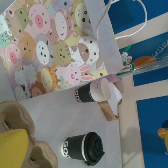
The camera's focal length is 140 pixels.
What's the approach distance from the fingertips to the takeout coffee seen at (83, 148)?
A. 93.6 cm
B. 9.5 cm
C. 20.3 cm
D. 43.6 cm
C. 20.3 cm

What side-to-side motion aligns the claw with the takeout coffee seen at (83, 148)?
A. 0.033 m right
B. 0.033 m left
B. 0.033 m left

